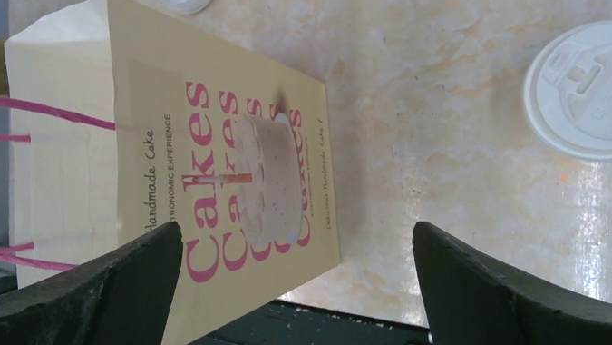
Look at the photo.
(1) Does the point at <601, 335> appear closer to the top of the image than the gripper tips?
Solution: No.
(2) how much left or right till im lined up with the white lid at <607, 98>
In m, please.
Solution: The arm's lateral step to align the jaws with the white lid at <607, 98> is 0.190 meters right.
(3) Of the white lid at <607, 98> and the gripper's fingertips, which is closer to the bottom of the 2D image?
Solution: The gripper's fingertips are nearer the bottom of the 2D image than the white lid at <607, 98>.
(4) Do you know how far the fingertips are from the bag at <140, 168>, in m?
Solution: Straight-line range from the fingertips to the bag at <140, 168>: 0.116 meters.
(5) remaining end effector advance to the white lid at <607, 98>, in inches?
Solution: The white lid at <607, 98> lies ahead of the gripper tips, along the gripper axis, by 4.3 inches.
